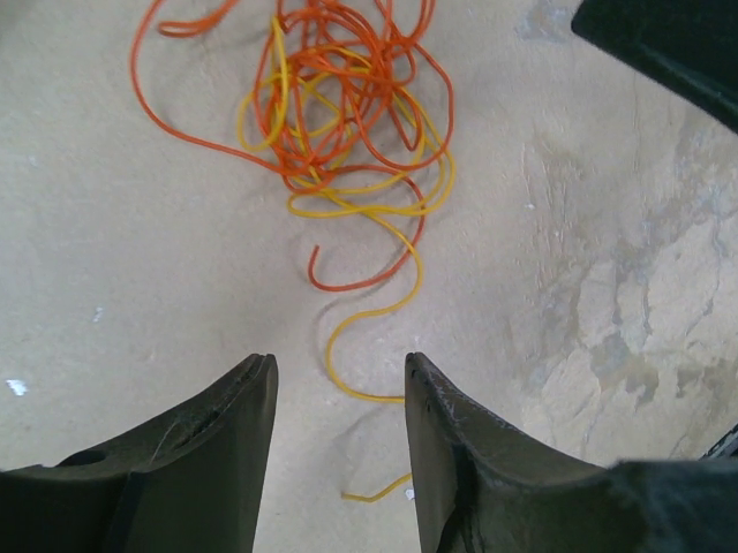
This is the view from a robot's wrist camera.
need distance the surface at 407,494 to the surface at 187,448
(Unit: cm) Round it. Spell it out. Answer: Seventeen centimetres.
Tell me how far into the scene the surface at 187,448 sits, measured from the camera. (Unit: cm) Round it. Spell it out. Answer: Eight centimetres.
how far away is the surface at 456,391 from the camera in this shot
(Unit: cm) Round it. Spell it out. Answer: Eleven centimetres.
How far does the surface at 257,345 lie from the point of view of this shot? (Unit: cm) Round it. Spell it out. Answer: Twenty centimetres.
Give the depth of the surface at 407,494 relative to the camera. (Unit: cm) Round it. Spell it out. Answer: Twenty-two centimetres.
Determine the distance from the surface at 456,391 to the surface at 351,474. (Unit: cm) Round it. Spell it out. Answer: Twelve centimetres.
